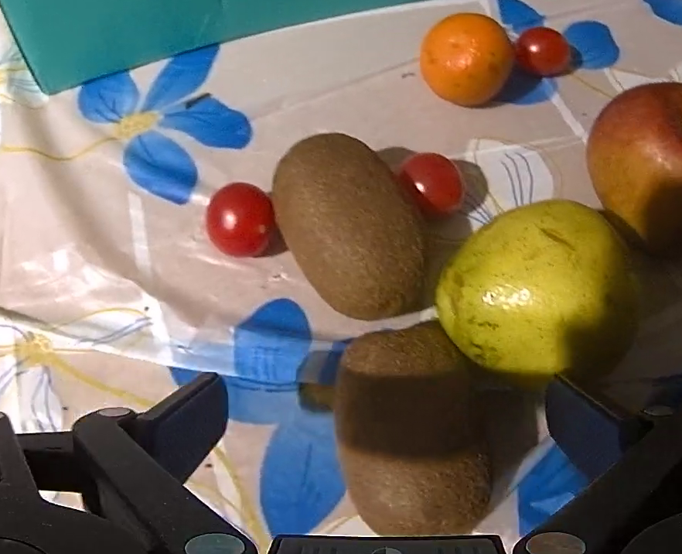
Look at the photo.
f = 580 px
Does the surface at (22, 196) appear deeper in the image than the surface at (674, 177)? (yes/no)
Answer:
yes
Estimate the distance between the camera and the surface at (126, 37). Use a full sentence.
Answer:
Relative to the camera, the surface at (126, 37) sits at a depth of 10.0 in.
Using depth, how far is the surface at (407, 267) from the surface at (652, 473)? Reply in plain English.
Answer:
Straight-line distance, the surface at (407, 267) to the surface at (652, 473): 4.6 in.
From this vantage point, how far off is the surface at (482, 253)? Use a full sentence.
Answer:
The surface at (482, 253) is at a depth of 6.3 in.
